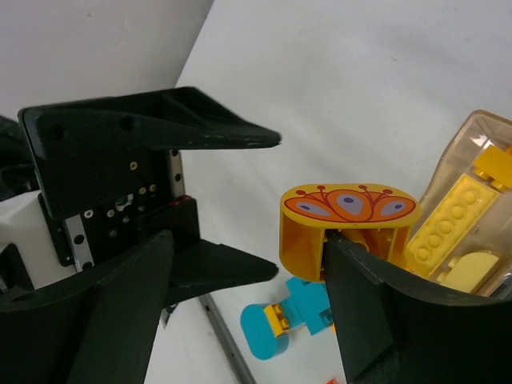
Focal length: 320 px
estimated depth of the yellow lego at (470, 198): 26.3 centimetres
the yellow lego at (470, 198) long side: 9.4 centimetres
